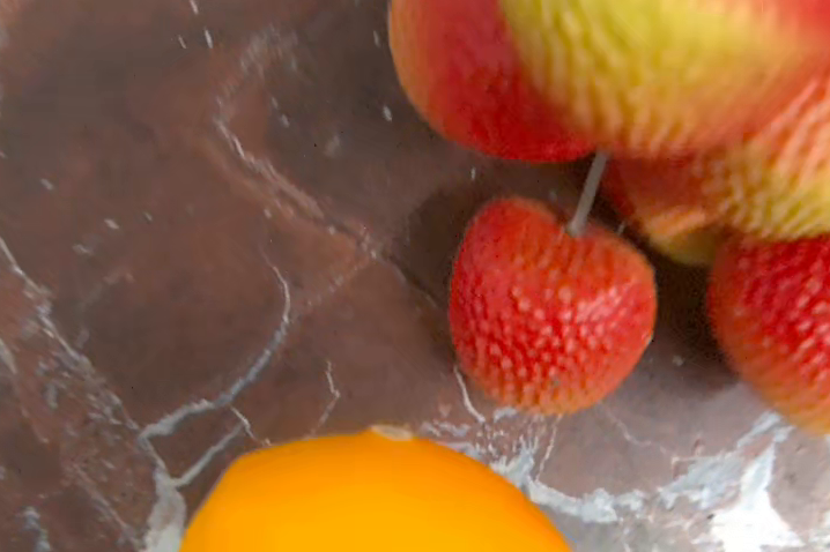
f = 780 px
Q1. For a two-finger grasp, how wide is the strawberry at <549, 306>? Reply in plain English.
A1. I'd estimate 3.5 cm.

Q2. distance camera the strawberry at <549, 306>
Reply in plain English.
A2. The camera is 13.0 cm from the strawberry at <549, 306>.

